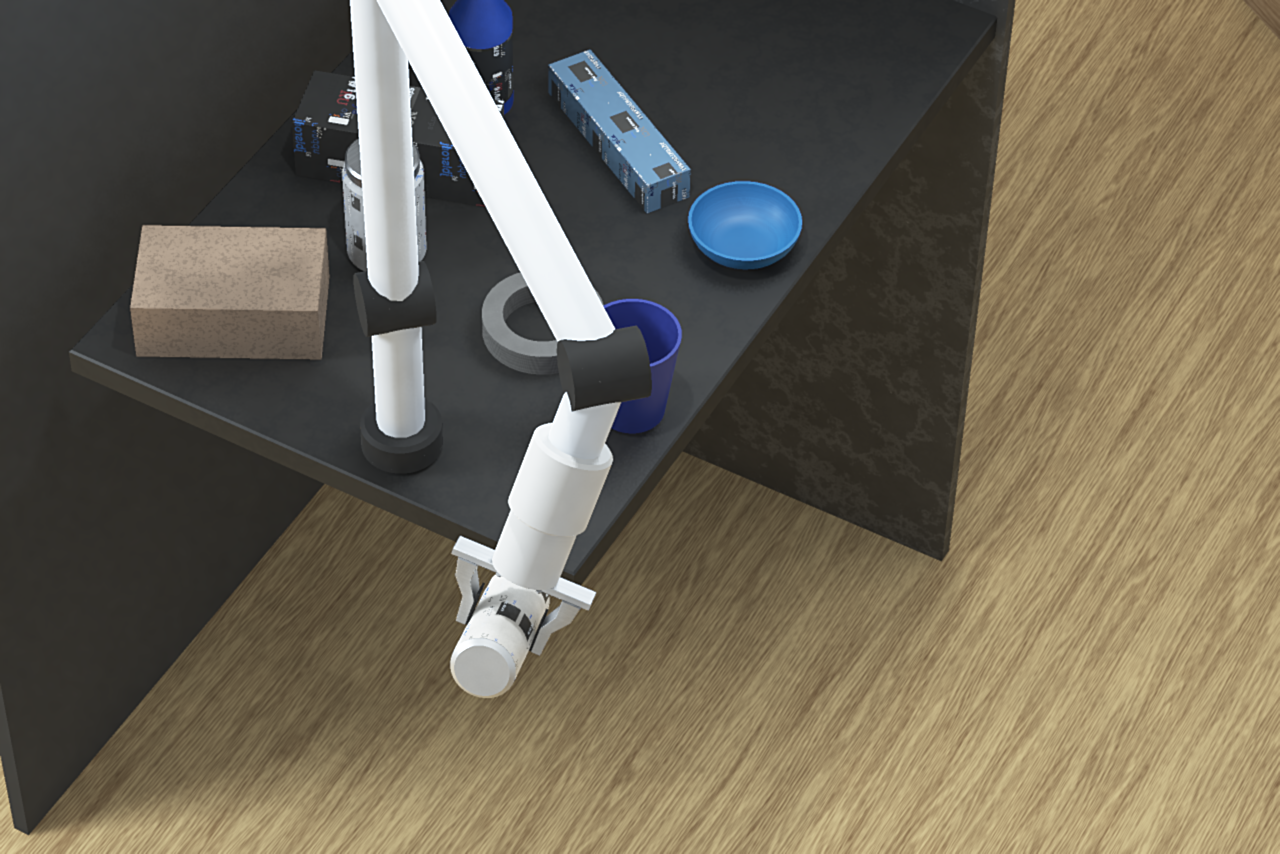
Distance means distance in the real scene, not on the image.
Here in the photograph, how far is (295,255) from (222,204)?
172 mm

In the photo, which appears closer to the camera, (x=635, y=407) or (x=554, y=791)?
(x=635, y=407)

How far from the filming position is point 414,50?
2.79 meters

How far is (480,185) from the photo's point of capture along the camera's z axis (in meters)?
2.78

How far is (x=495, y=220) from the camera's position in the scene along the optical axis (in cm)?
277.9

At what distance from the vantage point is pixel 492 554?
284.9cm

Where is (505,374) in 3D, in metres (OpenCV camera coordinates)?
(-0.125, -0.049, 3.317)

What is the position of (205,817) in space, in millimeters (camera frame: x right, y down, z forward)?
(-489, 440, 4023)

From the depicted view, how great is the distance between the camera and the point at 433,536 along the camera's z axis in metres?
4.31

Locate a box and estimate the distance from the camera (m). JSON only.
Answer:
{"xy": [619, 131], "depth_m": 3.487}

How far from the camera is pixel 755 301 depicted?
3.39 m

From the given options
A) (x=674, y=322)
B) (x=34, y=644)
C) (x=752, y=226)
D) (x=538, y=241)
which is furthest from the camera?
(x=34, y=644)

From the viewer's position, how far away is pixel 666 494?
436.3 centimetres

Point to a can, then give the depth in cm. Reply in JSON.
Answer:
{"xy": [497, 638], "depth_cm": 281.0}

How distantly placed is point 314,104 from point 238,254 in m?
0.21

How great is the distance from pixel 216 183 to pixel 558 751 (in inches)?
30.69

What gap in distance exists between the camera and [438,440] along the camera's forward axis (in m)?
3.23

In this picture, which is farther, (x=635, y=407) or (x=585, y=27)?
(x=585, y=27)

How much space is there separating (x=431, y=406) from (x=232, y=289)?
22.2cm
